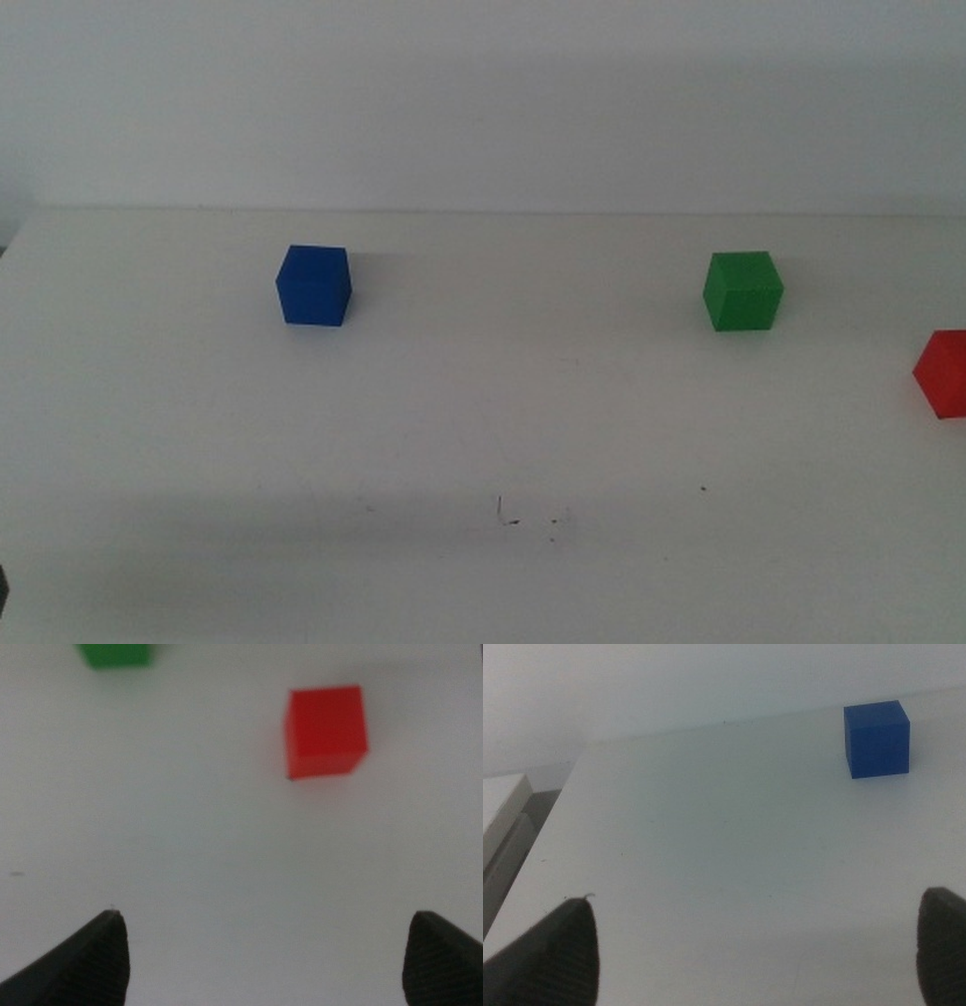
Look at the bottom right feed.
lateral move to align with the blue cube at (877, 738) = 11.3 centimeters to the right
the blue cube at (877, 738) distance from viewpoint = 44.6 centimeters
